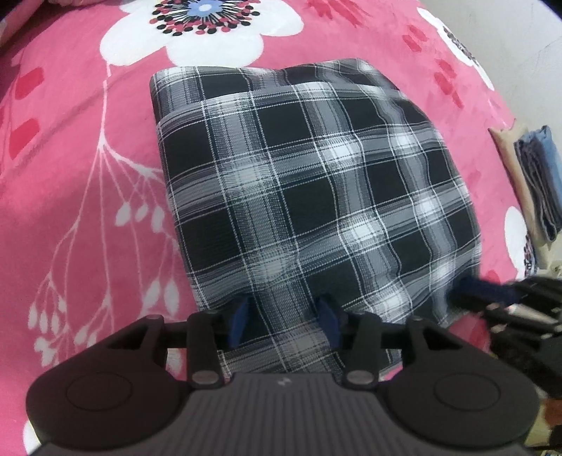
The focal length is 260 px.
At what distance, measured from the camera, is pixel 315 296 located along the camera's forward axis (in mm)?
157

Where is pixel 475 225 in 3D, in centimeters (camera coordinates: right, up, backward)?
(18.2, 1.5, -19.6)

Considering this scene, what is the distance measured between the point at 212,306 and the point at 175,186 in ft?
0.247

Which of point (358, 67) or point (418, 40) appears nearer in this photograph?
point (358, 67)

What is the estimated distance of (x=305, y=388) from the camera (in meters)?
0.057

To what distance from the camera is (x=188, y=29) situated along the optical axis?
194 mm

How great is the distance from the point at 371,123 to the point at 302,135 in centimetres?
6.2

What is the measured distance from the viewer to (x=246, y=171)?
0.149 m

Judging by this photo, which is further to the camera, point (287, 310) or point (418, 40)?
point (418, 40)

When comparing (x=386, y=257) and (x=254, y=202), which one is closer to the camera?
(x=254, y=202)

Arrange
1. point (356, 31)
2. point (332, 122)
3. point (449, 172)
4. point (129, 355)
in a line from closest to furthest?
point (129, 355)
point (332, 122)
point (449, 172)
point (356, 31)

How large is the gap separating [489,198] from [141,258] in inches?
16.12

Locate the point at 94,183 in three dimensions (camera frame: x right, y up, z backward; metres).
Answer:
(-0.141, 0.042, -0.152)

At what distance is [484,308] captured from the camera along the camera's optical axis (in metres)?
0.152

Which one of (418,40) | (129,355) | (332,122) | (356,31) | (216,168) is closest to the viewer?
(129,355)

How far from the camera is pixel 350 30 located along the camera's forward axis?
0.860ft

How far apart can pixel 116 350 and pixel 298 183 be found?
0.132m

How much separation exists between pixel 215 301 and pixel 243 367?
4.3 cm

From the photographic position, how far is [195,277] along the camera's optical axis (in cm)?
14.7

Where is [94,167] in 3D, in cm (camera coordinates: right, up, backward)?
(-14.4, 5.6, -15.4)

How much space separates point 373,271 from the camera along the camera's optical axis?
0.168m

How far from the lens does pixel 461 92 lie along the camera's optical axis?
12.51 inches

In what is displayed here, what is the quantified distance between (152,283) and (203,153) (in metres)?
0.089
